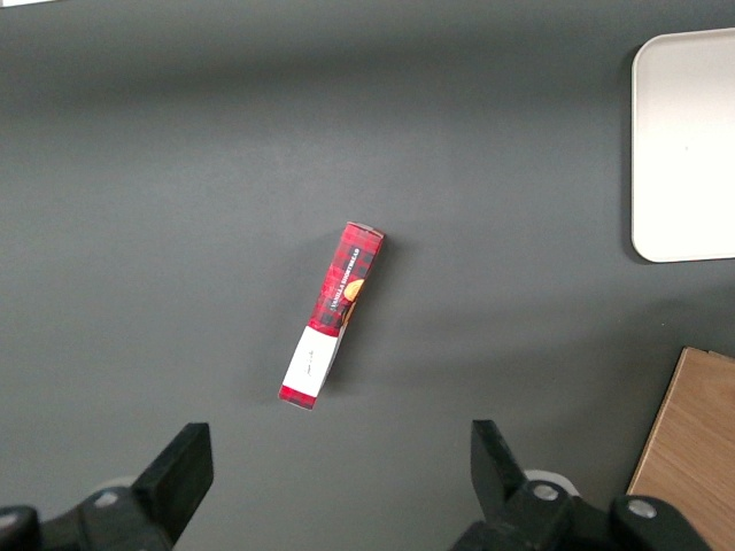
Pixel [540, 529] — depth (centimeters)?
Its depth is about 8 cm.
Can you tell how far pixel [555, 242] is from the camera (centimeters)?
Looks like 54 cm.
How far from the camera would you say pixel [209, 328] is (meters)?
It's about 0.57 m away.
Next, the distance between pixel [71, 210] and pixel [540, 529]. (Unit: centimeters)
It comes to 63 cm.
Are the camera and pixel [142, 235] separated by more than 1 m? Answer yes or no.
no
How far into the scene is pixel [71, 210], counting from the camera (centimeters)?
About 55 cm.
